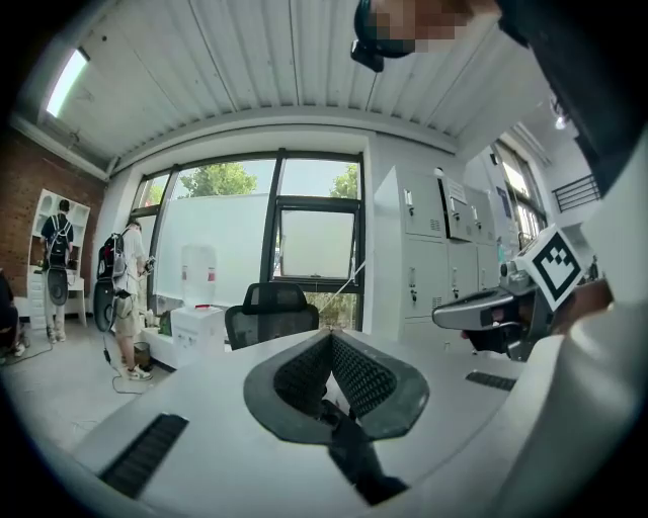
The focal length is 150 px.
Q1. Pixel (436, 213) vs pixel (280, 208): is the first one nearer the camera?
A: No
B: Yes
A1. B

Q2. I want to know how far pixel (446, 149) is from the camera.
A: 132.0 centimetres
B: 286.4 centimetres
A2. A

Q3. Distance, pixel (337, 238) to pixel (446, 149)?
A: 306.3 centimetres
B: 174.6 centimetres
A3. B

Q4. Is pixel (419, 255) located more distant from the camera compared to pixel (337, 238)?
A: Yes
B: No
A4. B

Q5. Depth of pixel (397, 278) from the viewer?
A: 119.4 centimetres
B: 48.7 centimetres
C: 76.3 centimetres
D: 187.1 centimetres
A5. C

